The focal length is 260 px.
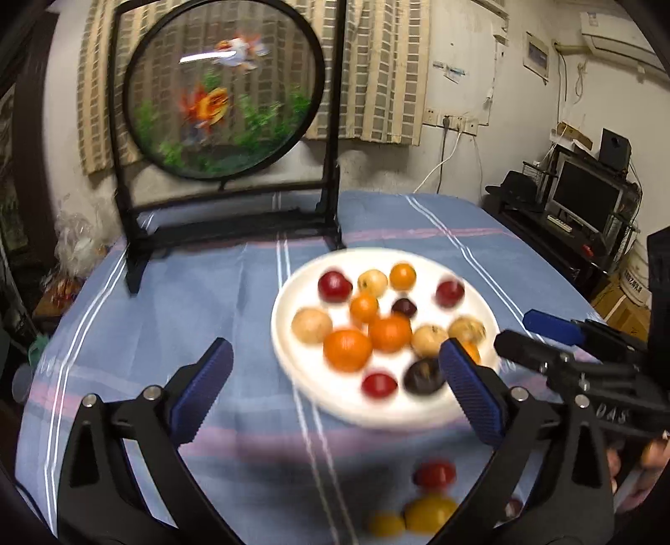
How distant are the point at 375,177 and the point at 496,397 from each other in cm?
110.3

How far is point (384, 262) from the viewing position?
358mm

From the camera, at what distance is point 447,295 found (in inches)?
11.49

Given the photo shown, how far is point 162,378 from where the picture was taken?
0.201m

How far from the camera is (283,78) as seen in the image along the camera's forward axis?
28.3cm

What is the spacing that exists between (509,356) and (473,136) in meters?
1.285

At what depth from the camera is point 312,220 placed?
419 millimetres

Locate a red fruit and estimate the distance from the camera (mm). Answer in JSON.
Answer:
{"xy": [433, 473], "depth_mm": 137}

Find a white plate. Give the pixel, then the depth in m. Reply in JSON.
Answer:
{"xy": [481, 308], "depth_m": 0.282}

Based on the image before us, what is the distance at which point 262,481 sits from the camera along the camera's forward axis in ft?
0.467

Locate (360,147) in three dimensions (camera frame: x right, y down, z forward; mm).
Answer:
(105, -489, 985)

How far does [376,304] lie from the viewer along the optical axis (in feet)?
0.906

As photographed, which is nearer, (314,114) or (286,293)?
(286,293)

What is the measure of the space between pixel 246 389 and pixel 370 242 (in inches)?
11.88

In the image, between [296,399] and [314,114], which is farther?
[314,114]

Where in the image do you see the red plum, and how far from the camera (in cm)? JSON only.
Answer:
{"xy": [449, 293], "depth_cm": 29.0}

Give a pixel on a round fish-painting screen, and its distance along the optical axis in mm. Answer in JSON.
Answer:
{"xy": [223, 96], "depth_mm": 271}

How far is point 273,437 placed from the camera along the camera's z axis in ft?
0.581

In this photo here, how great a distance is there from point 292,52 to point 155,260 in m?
0.396

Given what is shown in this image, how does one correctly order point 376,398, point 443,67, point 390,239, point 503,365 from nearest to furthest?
point 376,398, point 503,365, point 390,239, point 443,67

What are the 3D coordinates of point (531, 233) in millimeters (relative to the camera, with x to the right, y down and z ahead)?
(877, -144, 899)
